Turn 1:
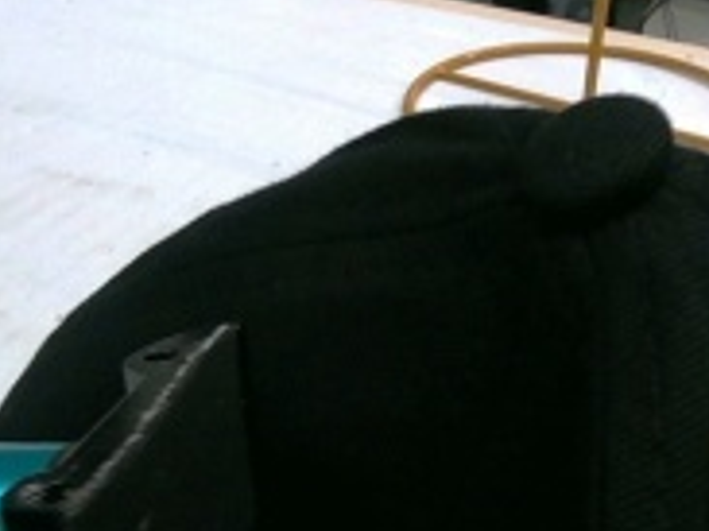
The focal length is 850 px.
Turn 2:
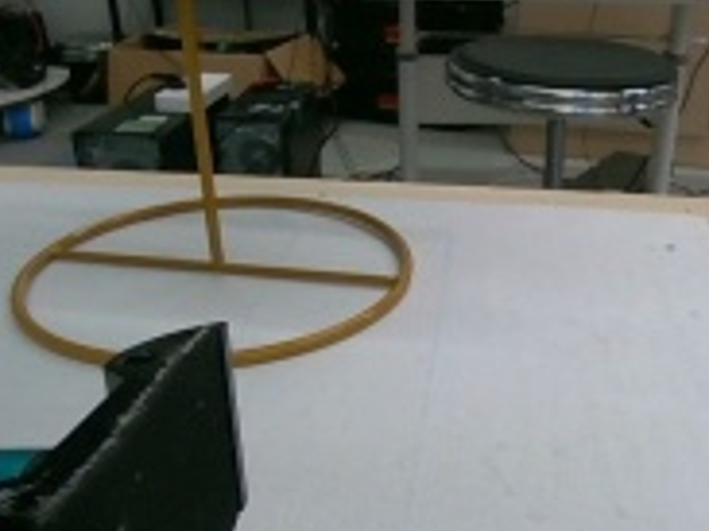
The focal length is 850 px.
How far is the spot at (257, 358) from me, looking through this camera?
29.6 centimeters.
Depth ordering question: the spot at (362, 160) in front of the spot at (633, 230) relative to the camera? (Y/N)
N.
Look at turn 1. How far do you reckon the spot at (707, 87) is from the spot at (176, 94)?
24.0 centimeters.
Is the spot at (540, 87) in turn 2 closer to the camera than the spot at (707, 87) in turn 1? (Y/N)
N.
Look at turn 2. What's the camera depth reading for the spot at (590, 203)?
47.0 centimeters.
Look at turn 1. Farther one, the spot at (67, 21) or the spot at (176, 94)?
The spot at (67, 21).
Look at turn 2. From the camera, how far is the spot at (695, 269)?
35.8 centimeters.
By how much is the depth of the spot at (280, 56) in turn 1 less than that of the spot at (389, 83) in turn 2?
231.8 centimeters.
